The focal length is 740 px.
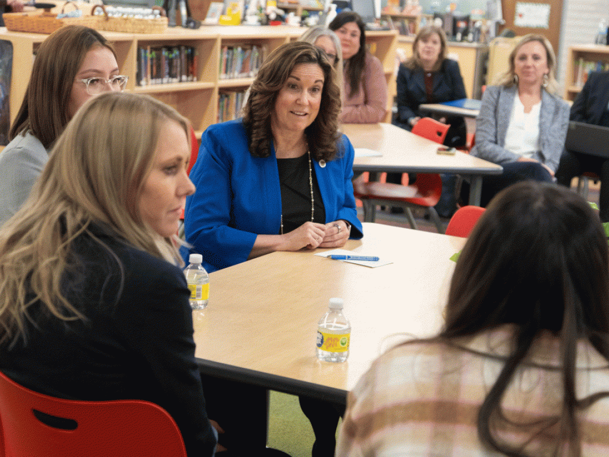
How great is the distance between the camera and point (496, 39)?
11.0 metres

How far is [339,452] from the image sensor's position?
115 centimetres

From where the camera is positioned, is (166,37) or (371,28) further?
(371,28)

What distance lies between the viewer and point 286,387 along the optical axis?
1.54 m

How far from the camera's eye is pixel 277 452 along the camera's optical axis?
2.22 m

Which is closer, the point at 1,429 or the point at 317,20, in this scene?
the point at 1,429

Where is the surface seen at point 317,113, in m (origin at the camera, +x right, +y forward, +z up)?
(0.05, 2.73, 0.43)

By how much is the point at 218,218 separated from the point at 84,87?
2.18 feet

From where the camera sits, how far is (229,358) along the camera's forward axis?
5.32 ft

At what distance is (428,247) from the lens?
267 cm

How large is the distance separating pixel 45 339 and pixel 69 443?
0.18 meters

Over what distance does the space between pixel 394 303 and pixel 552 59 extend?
11.3 ft

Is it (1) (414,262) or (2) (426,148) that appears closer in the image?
(1) (414,262)

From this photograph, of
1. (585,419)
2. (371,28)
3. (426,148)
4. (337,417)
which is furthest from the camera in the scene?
(371,28)

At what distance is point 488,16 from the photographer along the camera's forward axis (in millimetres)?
11739

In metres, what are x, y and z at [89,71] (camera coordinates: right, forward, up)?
(-0.63, 2.14, 0.46)

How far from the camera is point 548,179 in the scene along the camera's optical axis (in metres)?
4.54

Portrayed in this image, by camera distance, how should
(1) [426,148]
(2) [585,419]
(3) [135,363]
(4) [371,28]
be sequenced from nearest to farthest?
(2) [585,419], (3) [135,363], (1) [426,148], (4) [371,28]

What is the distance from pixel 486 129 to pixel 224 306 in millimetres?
3405

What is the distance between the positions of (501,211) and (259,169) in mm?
1680

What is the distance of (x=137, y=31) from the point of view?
4968 millimetres

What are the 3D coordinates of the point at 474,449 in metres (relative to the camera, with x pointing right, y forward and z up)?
(0.23, 1.00, -0.30)

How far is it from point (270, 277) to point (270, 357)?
0.61 metres
